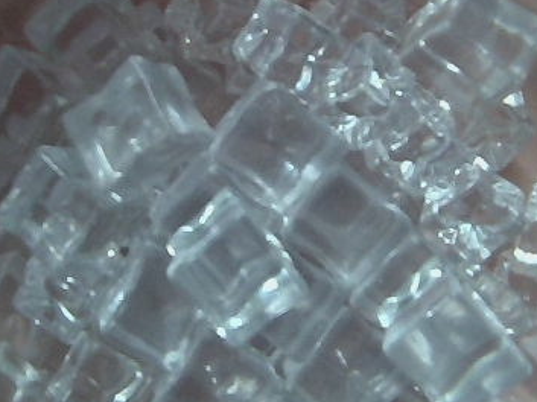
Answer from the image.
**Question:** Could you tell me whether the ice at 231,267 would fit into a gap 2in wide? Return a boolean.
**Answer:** True

